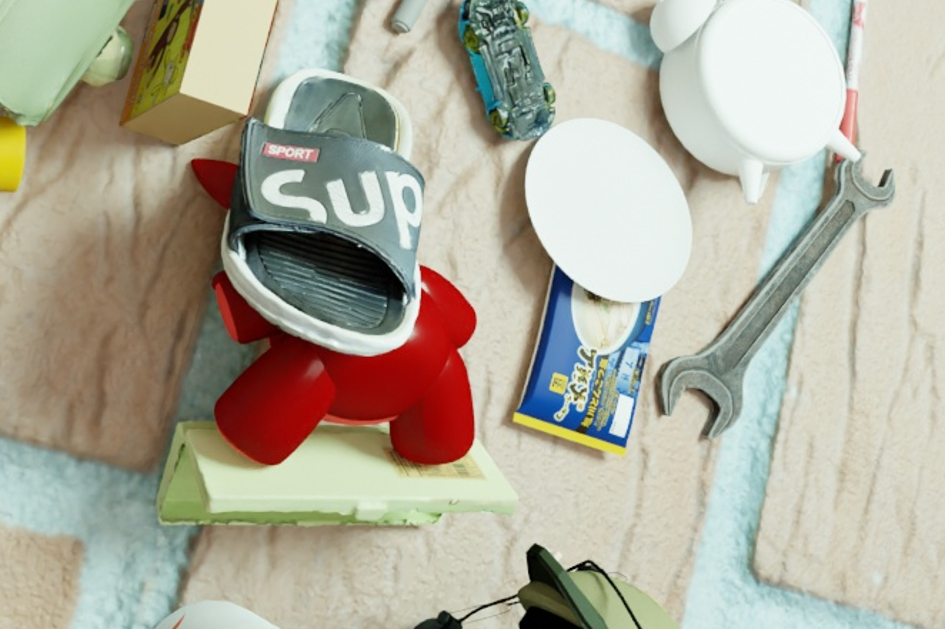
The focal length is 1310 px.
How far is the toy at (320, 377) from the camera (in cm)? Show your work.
Edge pixels: (236, 167), (236, 449)
Real span ≈ 16.5 cm
Span in the image = 449 - 167 = 282 px
Depth = focal length * real span / span in the image = 1310 * 16.5 / 282 = 76.6 cm
